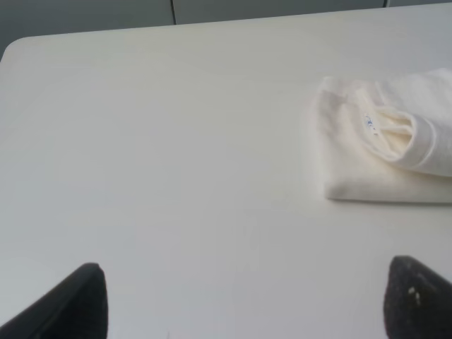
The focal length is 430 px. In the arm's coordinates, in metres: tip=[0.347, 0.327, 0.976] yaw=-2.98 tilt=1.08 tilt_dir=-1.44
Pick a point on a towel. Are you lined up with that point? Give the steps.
Towel: pixel (385, 131)
Spot straight below the gripper: below the picture
Error right in the picture ≈ 0.175 m
Error up in the picture ≈ 0.261 m
Picture right, in the arm's axes = (cos(yaw), sin(yaw)) = (cos(-2.98), sin(-2.98)) = (-0.987, -0.161)
Picture up, in the arm's axes = (-sin(yaw), cos(yaw)) = (0.161, -0.987)
Move = error right * picture right + error up * picture up = 0.175 * (-0.987, -0.161) + 0.261 * (0.161, -0.987) = (-0.131, -0.286) m
New position = tip + move = (0.347, 0.327) + (-0.131, -0.286) = (0.216, 0.041) m
Length of the move = sqrt((-0.131)^2 + (-0.286)^2) = 0.315 m
Lined up (within 0.02 m)? 0.315 >= 0.02, so no
